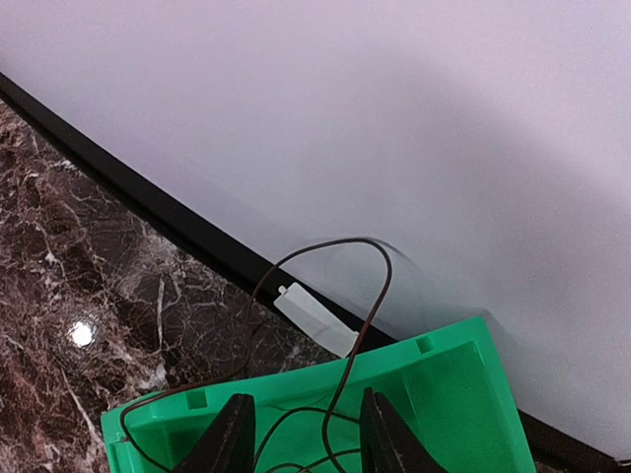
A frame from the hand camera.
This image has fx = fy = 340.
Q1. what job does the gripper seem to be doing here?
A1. It seems to be handling a thin dark cable at an open box, either putting it in or taking it out.

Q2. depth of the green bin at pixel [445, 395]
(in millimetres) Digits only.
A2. 152

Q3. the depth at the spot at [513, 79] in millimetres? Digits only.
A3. 82

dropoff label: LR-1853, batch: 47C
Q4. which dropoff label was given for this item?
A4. LR-1853

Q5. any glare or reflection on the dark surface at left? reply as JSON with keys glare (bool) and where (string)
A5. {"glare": true, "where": "bright spot on the dark veined surface at left"}

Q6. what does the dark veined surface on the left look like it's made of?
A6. It looks like polished marble or a marble-patterned stone.

